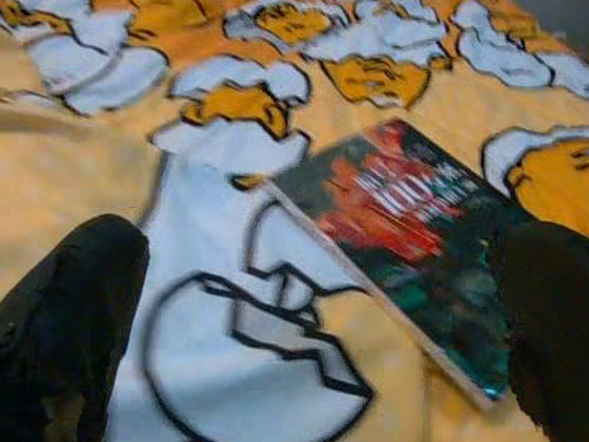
| pixel <321, 132> distance to camera | 45.5 centimetres |
| estimated 3D distance, pixel <171, 236> to pixel <511, 312> | 25.0 centimetres |
| depth order pixel <69, 300> vs pixel <511, 312> - farther | Pixel <511, 312> |
| distant one of pixel <460, 0>, pixel <171, 236> | Pixel <460, 0> |
| pixel <549, 352> observed depth | 8.4 centimetres |
| pixel <582, 253> z-depth | 8.1 centimetres |
